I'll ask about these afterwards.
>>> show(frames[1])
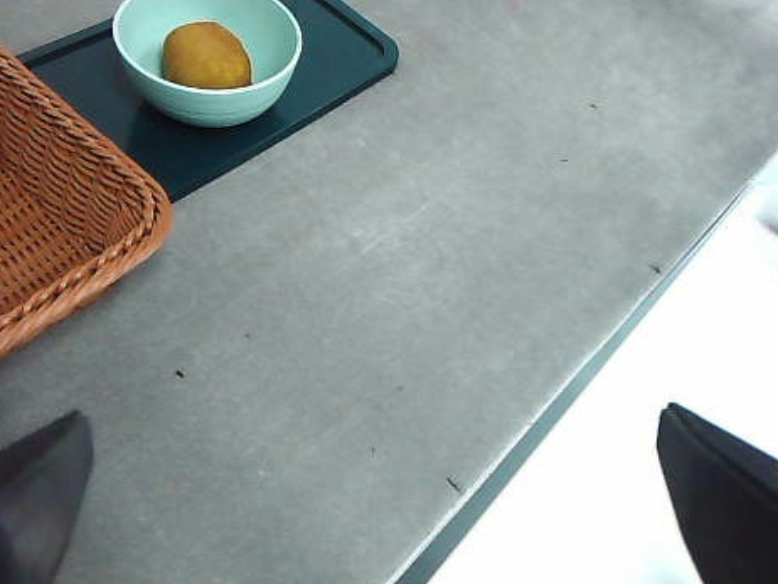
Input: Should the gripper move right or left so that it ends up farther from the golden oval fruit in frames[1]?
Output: Right
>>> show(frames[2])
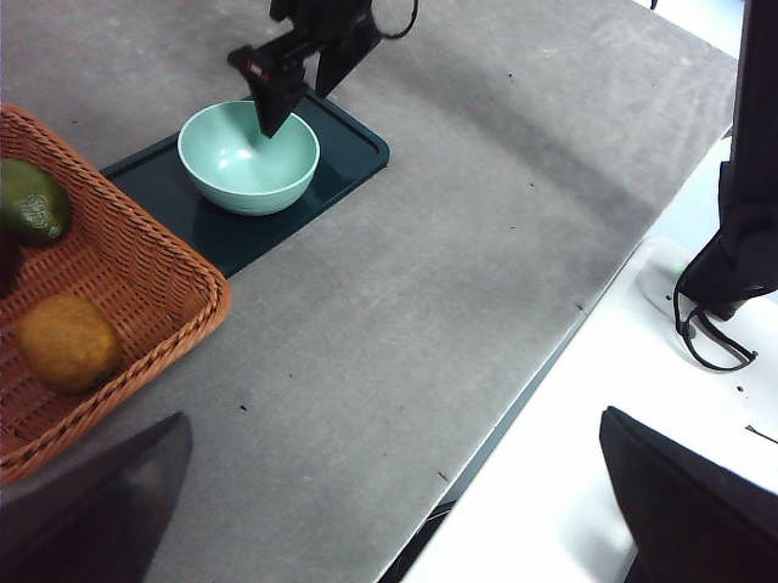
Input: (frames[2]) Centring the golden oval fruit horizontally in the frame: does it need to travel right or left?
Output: Right
